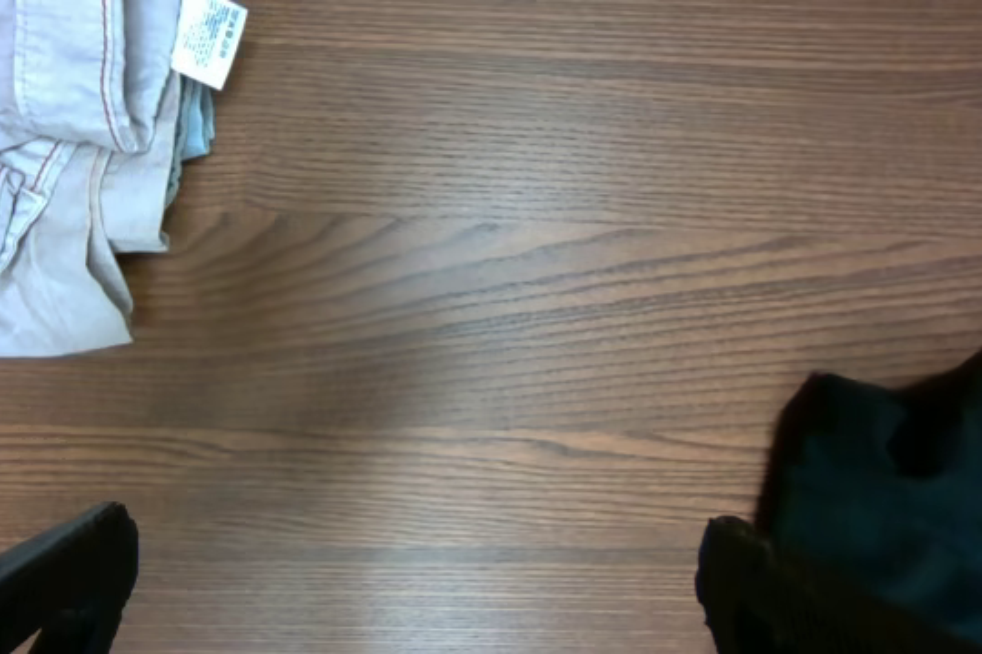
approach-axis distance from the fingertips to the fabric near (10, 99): 16.5 centimetres
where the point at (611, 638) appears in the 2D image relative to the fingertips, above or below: Below
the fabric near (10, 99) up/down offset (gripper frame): Up 5.3 centimetres
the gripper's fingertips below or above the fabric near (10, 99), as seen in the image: Below
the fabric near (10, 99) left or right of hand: Left
